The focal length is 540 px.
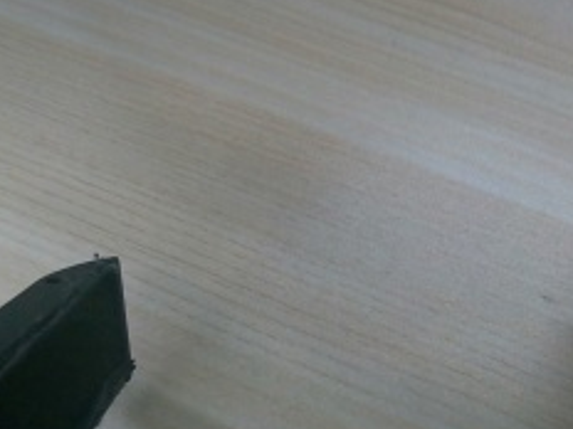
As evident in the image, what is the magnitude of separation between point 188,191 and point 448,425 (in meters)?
0.073

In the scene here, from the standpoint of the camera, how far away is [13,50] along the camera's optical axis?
14.6 cm

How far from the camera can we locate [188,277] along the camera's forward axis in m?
0.114

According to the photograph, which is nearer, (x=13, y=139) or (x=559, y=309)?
(x=559, y=309)

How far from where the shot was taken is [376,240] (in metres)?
0.114

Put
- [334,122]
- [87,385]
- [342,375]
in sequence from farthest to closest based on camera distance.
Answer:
[334,122] > [342,375] > [87,385]

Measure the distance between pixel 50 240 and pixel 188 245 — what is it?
30 millimetres

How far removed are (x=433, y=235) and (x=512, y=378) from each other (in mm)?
33

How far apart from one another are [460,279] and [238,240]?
0.048 meters

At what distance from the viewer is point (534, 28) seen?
0.134 m

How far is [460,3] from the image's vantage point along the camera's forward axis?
14.0 centimetres

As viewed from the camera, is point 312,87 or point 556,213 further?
point 312,87

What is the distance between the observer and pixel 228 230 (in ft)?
0.387

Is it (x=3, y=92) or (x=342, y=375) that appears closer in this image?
(x=342, y=375)

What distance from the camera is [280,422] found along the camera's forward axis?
0.327 ft

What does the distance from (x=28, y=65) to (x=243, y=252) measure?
0.078m

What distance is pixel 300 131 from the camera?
127 millimetres

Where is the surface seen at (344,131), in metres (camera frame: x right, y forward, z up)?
(0.014, 0.126, 0.019)

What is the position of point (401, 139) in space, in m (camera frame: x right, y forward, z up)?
(0.027, 0.124, 0.017)

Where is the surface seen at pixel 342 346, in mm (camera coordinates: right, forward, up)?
(11, 105, -26)

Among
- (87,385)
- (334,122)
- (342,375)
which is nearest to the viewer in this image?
(87,385)

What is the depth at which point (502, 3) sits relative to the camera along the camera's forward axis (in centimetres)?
13.9

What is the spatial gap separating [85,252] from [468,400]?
3.32 inches
